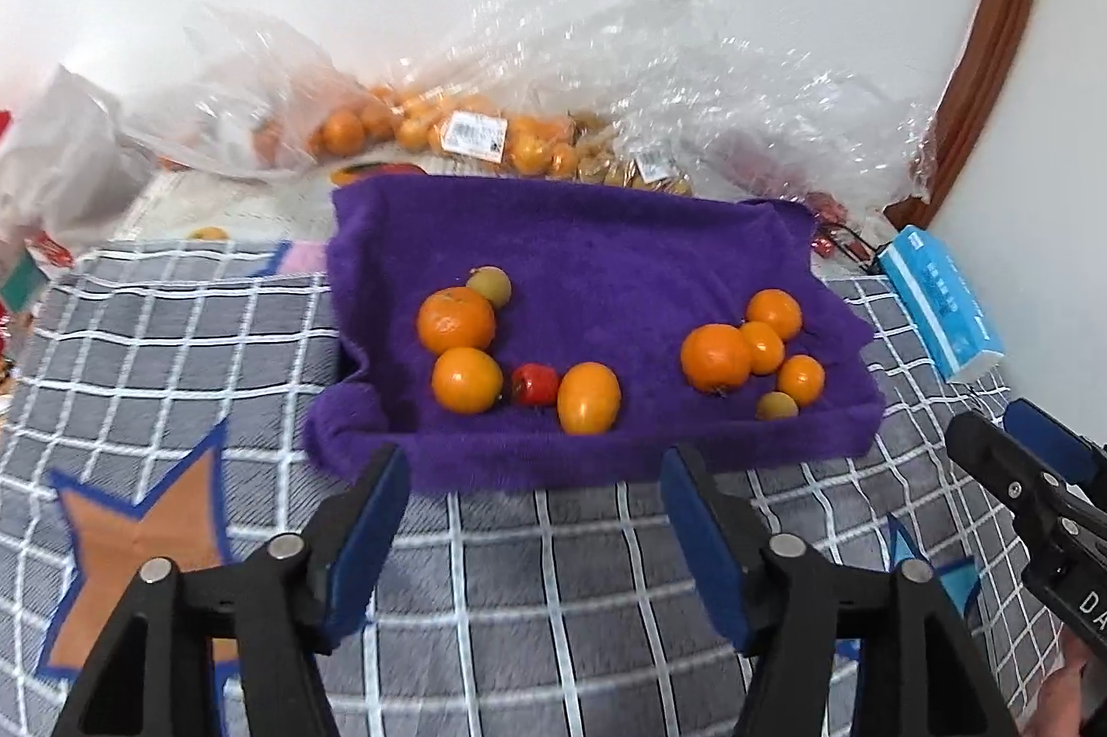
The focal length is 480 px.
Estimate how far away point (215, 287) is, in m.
0.27
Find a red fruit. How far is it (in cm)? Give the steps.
Pixel: (533, 384)
Endpoints: (510, 384), (558, 384)
Apparent size = 558 − 510 = 48 px
True size ≈ 2.5 cm
Depth = focal length × true size / apparent size = 480 × 2.5 / 48 = 25.0 cm
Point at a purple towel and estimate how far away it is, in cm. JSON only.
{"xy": [614, 275], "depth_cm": 33.2}
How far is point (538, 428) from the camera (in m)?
0.24
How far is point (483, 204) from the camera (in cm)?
33.0
